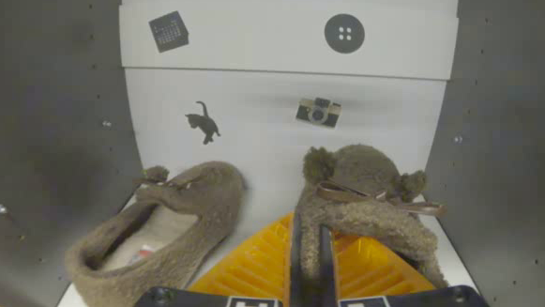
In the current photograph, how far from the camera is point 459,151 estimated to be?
23.8cm

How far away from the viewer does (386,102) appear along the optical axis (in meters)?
0.272

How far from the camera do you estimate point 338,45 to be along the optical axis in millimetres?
245

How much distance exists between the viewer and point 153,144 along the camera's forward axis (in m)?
0.325

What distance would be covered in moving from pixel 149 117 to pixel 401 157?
0.898ft

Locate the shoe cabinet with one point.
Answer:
(7, 65)

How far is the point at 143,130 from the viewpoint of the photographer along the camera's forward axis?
0.315 m

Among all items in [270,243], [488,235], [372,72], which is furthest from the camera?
[372,72]

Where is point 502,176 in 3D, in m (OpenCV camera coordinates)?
(0.165, 0.030, 0.175)

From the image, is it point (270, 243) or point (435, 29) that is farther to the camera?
point (435, 29)

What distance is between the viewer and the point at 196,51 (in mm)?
258

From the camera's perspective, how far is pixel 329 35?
0.788 feet

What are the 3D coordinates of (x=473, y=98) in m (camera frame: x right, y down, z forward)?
(0.170, -0.046, 0.211)

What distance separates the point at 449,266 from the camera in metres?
0.219

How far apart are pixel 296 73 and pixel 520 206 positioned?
8.89 inches

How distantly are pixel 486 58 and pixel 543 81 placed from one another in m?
0.072

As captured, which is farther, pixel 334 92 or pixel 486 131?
pixel 334 92

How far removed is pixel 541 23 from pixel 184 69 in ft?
0.979
